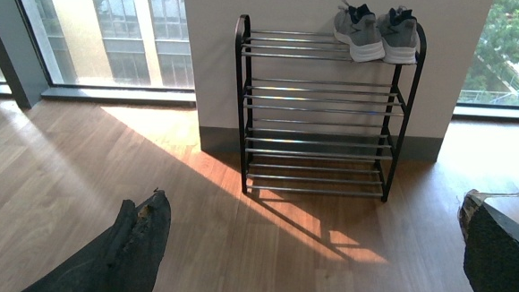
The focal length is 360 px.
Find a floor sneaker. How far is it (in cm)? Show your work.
Location: (354, 22)
Edges: (348, 4), (365, 61)
Apparent span = sqrt((365 - 348)^2 + (61 - 4)^2) = 59 px
Actual span ≈ 15.0 cm
Distance = focal length * actual span / apparent span = 360 * 15.0 / 59 = 91.5 cm
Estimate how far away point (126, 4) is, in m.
1.467
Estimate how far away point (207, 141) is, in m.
1.301
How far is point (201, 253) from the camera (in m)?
0.925
